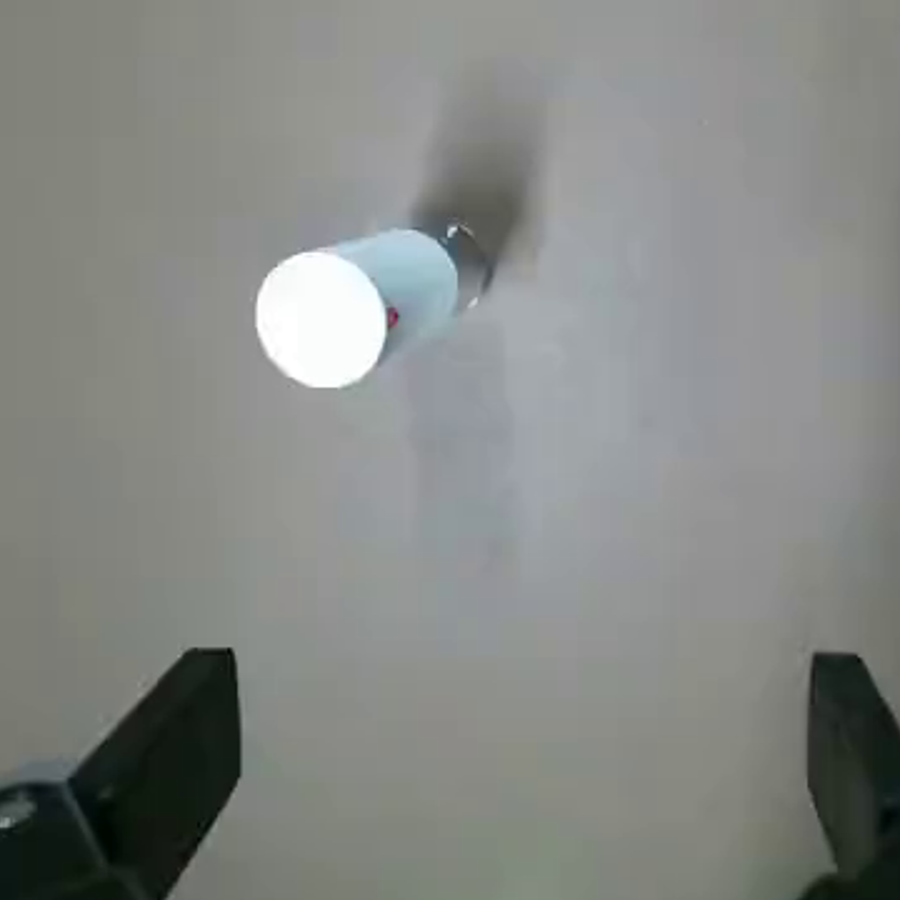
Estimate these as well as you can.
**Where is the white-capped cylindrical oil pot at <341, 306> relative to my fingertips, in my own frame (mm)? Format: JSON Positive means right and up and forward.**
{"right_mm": -99, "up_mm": 37, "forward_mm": 264}

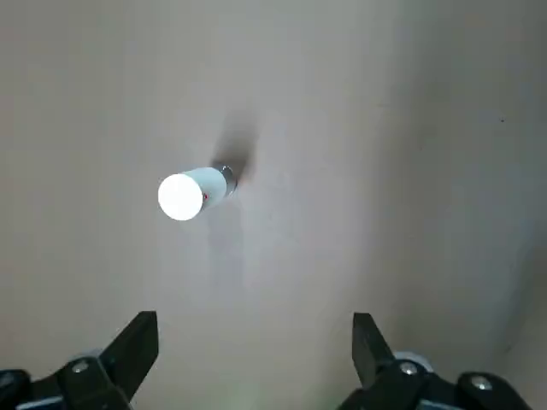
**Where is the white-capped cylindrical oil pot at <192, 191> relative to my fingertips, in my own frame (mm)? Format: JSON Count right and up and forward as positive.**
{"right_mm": -99, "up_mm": 40, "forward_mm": 265}

